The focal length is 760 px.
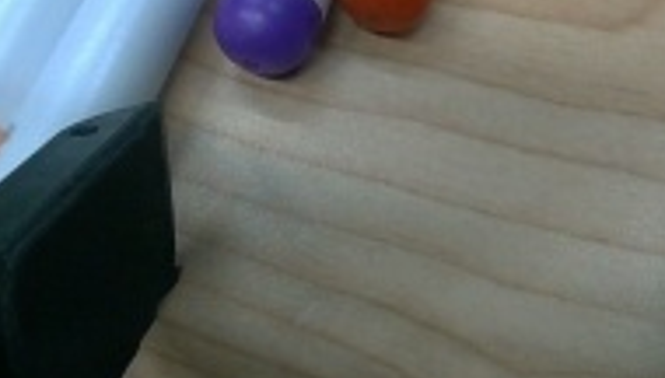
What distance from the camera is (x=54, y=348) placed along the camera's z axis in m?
0.068

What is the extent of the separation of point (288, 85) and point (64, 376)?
0.058 m

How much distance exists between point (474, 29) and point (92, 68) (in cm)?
5.6

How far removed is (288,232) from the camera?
107mm

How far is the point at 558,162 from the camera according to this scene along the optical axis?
0.350ft

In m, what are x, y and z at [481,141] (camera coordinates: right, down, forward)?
(0.022, -0.007, 0.109)

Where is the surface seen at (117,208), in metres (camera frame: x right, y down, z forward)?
(-0.021, 0.002, 0.078)

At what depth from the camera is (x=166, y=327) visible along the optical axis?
0.104m

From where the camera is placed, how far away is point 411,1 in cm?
10.7

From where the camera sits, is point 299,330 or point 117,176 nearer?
point 117,176

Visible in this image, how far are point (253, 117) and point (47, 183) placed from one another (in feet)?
0.152

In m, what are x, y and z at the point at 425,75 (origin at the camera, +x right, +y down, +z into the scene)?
(0.014, -0.017, 0.114)

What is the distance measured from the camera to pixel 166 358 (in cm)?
10.2

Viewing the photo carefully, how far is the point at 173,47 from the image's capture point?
11.0cm

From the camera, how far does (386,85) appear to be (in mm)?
114

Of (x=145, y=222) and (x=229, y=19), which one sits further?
(x=229, y=19)

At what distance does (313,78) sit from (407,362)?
4.4 centimetres

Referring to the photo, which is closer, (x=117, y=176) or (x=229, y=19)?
(x=117, y=176)

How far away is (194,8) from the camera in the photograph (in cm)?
11.2

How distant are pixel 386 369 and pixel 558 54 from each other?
53 mm
